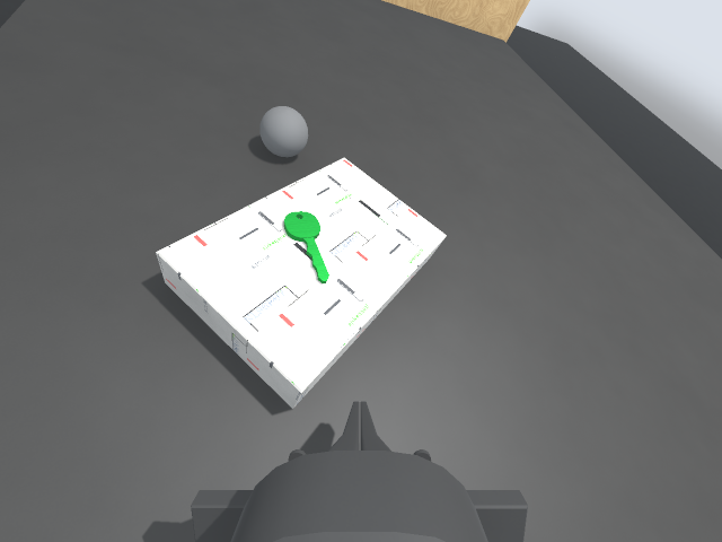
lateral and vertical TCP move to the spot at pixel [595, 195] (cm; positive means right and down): [+30.1, -10.1]
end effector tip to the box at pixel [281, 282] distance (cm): 7.3
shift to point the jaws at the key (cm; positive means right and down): [-3.1, -7.2]
